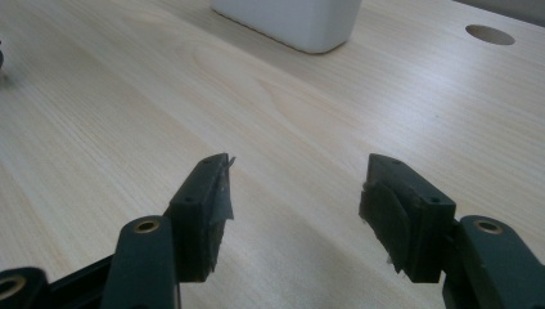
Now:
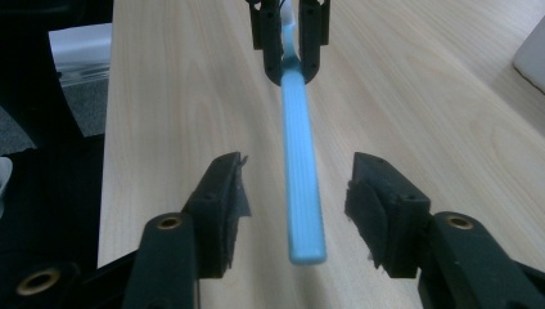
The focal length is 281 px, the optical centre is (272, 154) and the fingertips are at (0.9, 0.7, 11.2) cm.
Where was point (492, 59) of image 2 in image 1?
[197, 8]
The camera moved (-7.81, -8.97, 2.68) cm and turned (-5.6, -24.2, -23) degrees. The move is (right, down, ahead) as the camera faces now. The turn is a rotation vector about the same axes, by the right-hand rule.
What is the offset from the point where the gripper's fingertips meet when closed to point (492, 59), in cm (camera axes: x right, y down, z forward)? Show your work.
Same point in image 1: (197, 8)
Lens distortion: small
With the camera's turn undone = (197, 8) rotated by (5.6, 24.2, 23) degrees = (388, -27)
Parallax in x = 388 - 492 = -104 px
Pixels from centre = 388 - 272 = 116 px
Depth = (focal length × move right - pixels from centre × move ahead) / parallax = (281 × (-7.81) - 116 × 2.68) / (-104) = (-2194.61 - 310.88) / (-104) = -2505.49 / (-104) = 24.1 cm
Right of the camera ≈ 19.2 cm
Down from the camera ≈ -8.2 cm
Offset = (right, down, depth) - fingertips = (19.2, -8.2, 24.1) - (0.9, 0.7, 11.2) = (18.3, -8.9, 12.9) cm
Between the fingers? no
